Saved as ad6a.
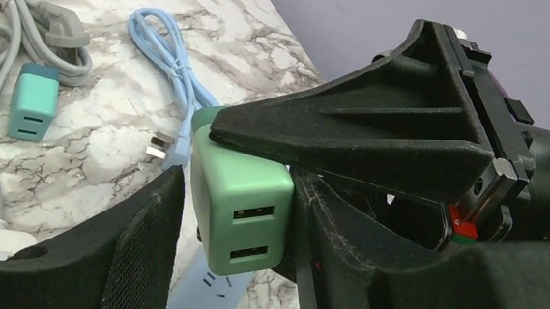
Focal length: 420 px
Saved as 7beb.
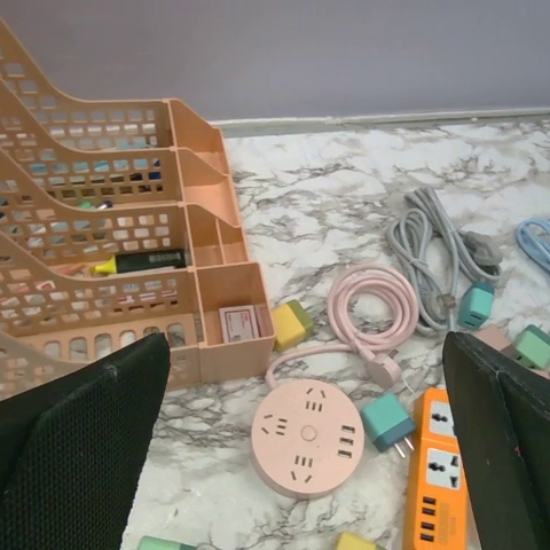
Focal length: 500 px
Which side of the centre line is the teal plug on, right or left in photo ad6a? left
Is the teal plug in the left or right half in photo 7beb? right
